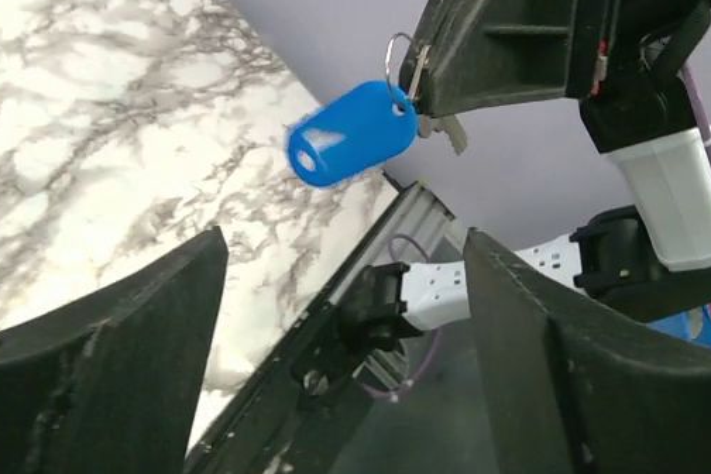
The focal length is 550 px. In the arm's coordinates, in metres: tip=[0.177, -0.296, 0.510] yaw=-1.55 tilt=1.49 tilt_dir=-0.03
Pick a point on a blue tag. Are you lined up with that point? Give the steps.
Blue tag: pixel (368, 126)
Going straight down, the gripper lands at: (37, 457)
Offset right in the image ≈ -0.003 m
Offset up in the image ≈ 0.028 m
Image right, in the arm's axes = (cos(yaw), sin(yaw)) = (cos(-1.55), sin(-1.55)) = (0.021, -1.000)
Image up, in the arm's axes = (-sin(yaw), cos(yaw)) = (1.000, 0.021)
Move = offset right * image right + offset up * image up = -0.003 * (0.021, -1.000) + 0.028 * (1.000, 0.021) = (0.028, 0.004) m
Target = tip + move = (0.177, -0.296) + (0.028, 0.004) = (0.205, -0.292) m
Distance to move = sqrt(0.028^2 + 0.004^2) = 0.028 m
Lined up (within 0.02 m)? 0.028 >= 0.02, so no
